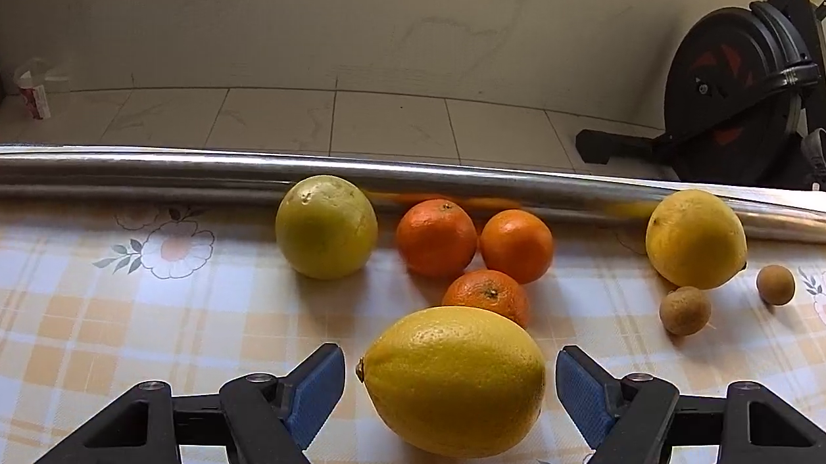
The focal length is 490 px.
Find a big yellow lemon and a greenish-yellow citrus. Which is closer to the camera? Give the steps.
Big yellow lemon: at (454, 381), depth ~ 14.2 cm
Greenish-yellow citrus: at (325, 229), depth ~ 20.0 cm
Compare the depths: 14.2 < 20.0
Closer to the camera: big yellow lemon
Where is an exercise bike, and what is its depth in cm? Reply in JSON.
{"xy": [740, 97], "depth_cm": 88.9}
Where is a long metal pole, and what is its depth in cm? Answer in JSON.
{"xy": [127, 167], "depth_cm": 21.1}
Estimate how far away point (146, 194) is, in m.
0.22
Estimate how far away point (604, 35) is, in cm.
114.4
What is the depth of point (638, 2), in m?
1.08
